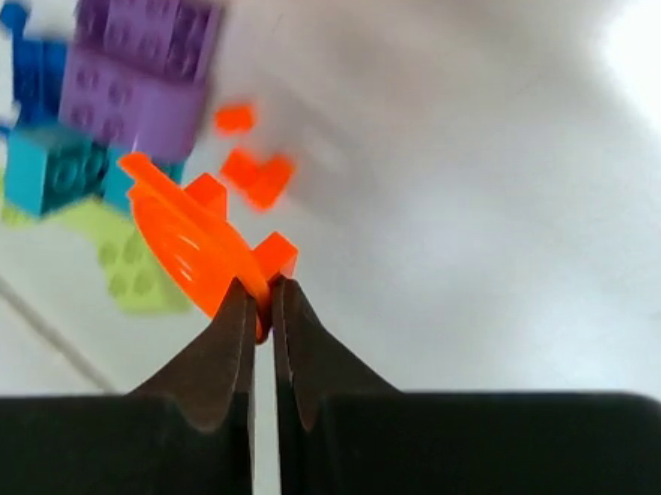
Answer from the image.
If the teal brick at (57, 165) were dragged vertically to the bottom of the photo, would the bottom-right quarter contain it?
no
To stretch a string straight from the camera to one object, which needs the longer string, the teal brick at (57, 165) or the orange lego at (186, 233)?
the teal brick
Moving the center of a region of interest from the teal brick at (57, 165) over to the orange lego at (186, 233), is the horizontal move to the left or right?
right
